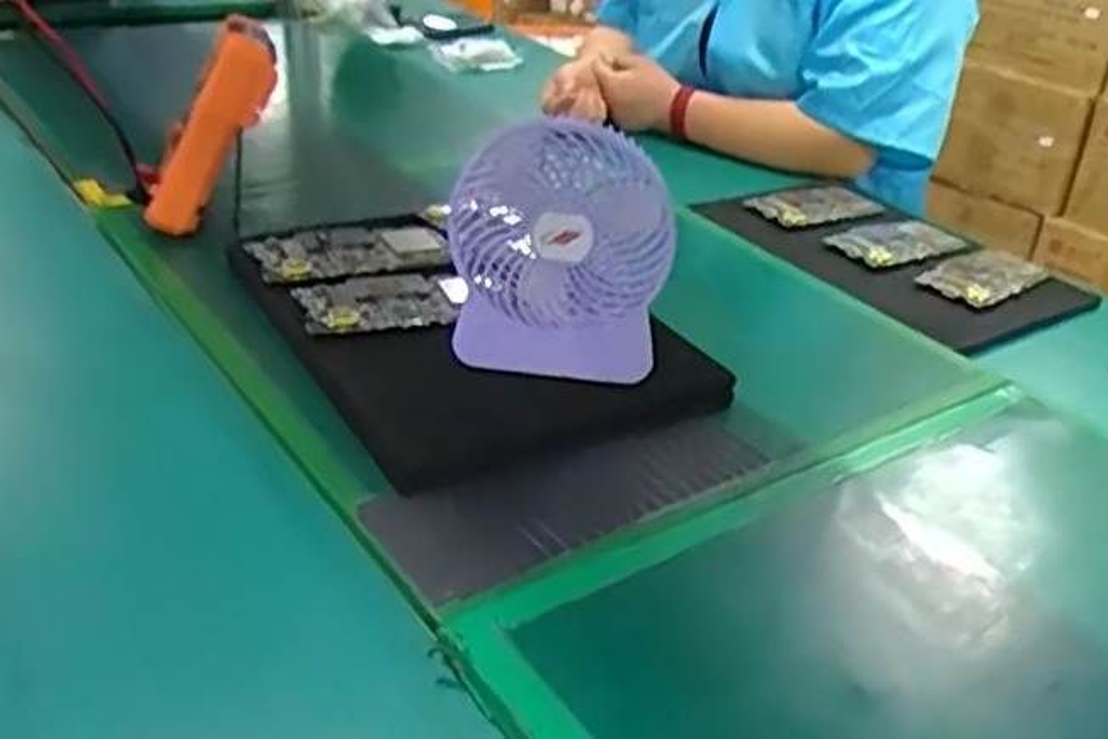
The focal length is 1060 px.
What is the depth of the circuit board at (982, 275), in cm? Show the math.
Edges: (914, 281), (1049, 273)
Real size ≈ 12.9 cm
Size in the image = √((1049 - 914)² + (281 - 273)²) = 135 px
Depth = focal length × real size / size in the image = 1060 × 12.9 / 135 = 101.3 cm
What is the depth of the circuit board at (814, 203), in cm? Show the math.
Edges: (742, 201), (885, 209)
Real size ≈ 15.5 cm
Size in the image = √((885 - 742)² + (209 - 201)²) = 143 px
Depth = focal length × real size / size in the image = 1060 × 15.5 / 143 = 114.9 cm
